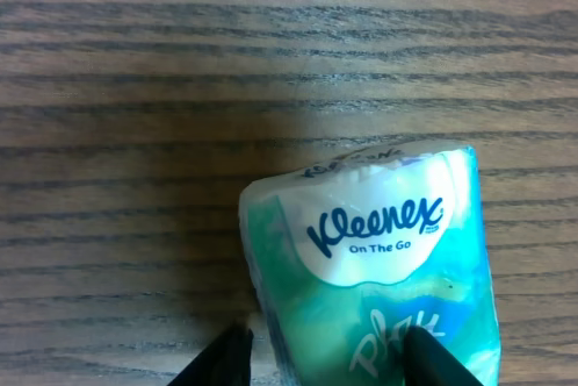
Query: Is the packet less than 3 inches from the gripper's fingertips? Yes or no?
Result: Yes.
